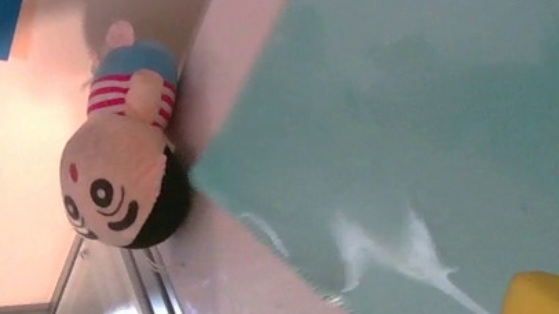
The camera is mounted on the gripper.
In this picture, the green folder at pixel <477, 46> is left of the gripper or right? I'm going with right.
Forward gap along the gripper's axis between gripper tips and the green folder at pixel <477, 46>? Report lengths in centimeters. 15.7 cm more.
